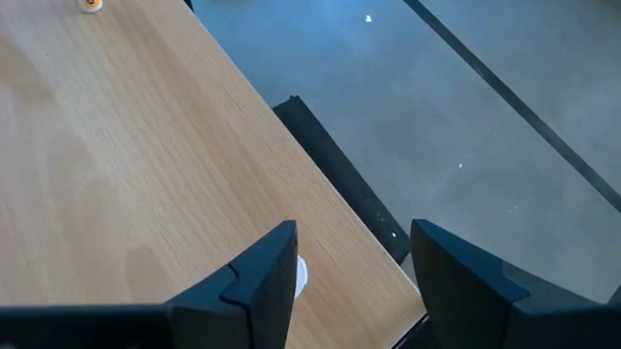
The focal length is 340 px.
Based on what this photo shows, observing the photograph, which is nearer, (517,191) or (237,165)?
(237,165)

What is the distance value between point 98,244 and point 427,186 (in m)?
1.277

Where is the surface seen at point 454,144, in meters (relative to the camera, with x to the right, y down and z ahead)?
(0.619, -0.129, 1.425)

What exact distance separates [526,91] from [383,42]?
741 mm

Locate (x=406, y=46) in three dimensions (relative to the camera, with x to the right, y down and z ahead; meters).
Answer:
(0.458, -0.610, 1.597)

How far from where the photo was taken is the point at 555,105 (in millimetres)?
1578

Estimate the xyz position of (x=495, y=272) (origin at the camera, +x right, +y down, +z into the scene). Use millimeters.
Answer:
(38, 20, 67)

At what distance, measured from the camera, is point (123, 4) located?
0.274 meters

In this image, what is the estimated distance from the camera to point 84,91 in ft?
0.803

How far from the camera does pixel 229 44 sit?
147.9 cm

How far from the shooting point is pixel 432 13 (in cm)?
170.1

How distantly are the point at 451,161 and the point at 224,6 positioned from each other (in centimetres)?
121.8

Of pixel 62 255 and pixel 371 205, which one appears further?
pixel 371 205

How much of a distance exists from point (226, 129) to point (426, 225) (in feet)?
0.589

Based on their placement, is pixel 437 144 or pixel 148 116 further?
pixel 437 144

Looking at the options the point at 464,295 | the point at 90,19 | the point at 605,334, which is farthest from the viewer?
the point at 90,19

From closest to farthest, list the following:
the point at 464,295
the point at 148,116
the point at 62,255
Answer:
1. the point at 464,295
2. the point at 62,255
3. the point at 148,116

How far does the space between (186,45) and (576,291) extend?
1.593 m

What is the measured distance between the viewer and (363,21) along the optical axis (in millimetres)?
1624

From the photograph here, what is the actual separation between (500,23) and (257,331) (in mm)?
2124

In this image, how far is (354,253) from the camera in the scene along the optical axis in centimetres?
22.1

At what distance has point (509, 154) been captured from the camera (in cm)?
144.1

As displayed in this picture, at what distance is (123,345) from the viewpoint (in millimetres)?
36
